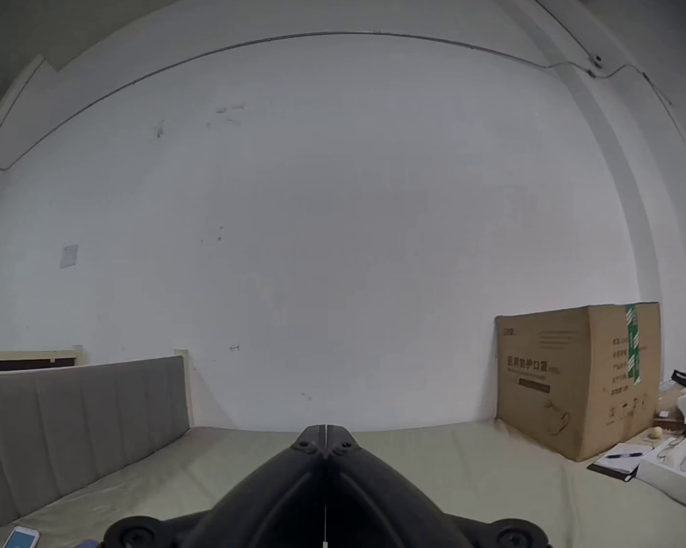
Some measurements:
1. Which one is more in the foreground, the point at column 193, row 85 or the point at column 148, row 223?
the point at column 148, row 223
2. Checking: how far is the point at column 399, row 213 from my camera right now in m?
1.31 m
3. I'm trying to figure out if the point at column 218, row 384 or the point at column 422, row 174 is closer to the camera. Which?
the point at column 218, row 384
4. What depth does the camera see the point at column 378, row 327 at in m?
1.19 m
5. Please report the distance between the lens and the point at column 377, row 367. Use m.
1.16 m
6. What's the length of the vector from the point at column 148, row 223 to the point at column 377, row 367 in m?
1.47 m
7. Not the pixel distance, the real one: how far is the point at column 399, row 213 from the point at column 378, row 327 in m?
0.56 m
